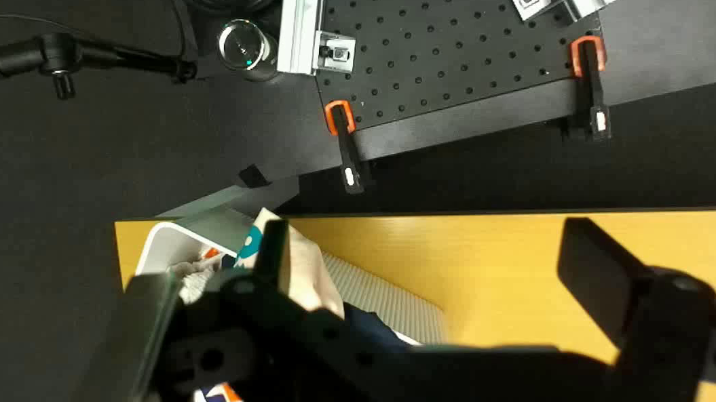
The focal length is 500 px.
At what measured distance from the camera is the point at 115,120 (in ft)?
5.427

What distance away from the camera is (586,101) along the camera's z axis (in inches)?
21.66

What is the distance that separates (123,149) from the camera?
1.668 meters

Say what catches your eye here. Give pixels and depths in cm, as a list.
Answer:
- shirt (312, 279): 47.3 cm

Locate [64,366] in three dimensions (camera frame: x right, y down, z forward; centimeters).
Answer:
(-111.7, 63.1, 187.9)

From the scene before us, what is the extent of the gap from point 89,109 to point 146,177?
0.303 meters

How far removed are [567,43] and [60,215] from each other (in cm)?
179.7

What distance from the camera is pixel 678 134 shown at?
1.322m

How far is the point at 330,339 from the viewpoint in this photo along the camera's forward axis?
0.297 ft

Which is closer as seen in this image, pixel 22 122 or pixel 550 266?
pixel 550 266

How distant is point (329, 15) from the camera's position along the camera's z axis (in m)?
0.583

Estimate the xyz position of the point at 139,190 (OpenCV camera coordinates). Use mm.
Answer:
(-752, -37, 1687)

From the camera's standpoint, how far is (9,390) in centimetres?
195.1

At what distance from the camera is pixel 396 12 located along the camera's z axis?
1.867 feet

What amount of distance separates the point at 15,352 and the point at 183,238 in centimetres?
175.5

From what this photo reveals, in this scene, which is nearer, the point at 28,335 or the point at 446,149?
the point at 446,149

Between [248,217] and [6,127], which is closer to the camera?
[248,217]

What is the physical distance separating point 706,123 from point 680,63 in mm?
933
